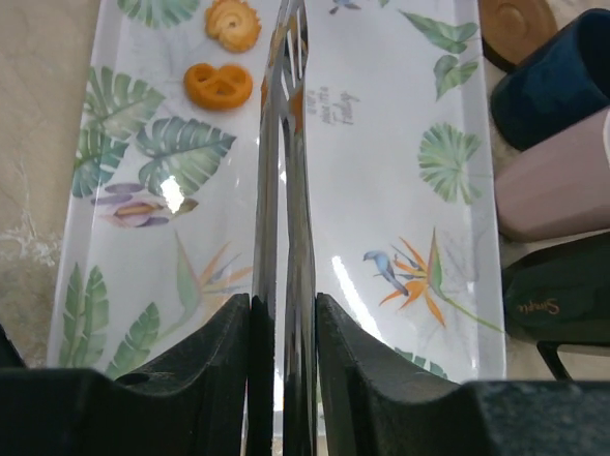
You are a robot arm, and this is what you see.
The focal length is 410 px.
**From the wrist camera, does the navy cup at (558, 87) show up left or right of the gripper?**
Right

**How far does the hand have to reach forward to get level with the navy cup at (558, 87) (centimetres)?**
21.6 cm

